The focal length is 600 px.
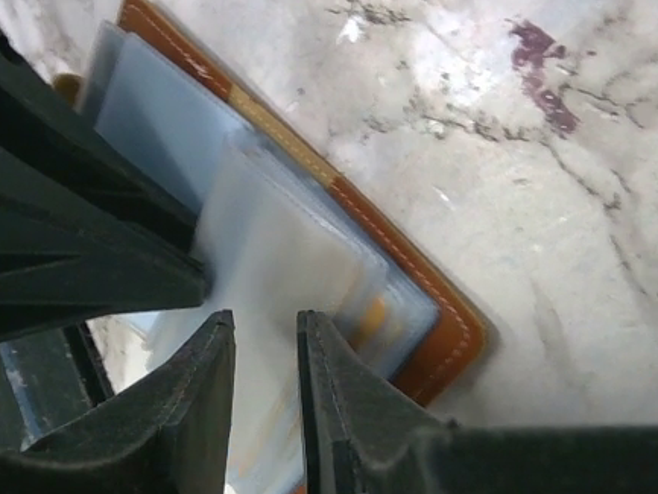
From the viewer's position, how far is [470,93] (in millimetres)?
136

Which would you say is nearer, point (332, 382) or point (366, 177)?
point (332, 382)

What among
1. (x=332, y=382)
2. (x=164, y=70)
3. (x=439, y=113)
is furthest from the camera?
(x=164, y=70)

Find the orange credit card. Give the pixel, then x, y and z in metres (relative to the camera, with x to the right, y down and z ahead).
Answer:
(366, 319), at (0.009, 0.018, 0.151)

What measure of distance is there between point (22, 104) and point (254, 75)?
64 mm

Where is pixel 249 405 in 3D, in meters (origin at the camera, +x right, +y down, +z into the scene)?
(-0.024, 0.048, 0.178)

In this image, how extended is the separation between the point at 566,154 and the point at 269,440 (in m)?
0.115

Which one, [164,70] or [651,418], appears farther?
[164,70]

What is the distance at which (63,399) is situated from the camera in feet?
0.922

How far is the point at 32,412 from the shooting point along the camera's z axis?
0.995 ft

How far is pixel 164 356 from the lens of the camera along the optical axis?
0.692ft

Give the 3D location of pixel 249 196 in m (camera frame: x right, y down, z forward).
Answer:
(-0.022, -0.014, 0.163)

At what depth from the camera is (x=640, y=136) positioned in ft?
0.383

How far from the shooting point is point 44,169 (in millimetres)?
159

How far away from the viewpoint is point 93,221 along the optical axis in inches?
5.89

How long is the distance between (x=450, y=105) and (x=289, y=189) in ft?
0.152

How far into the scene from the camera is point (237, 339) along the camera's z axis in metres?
0.175
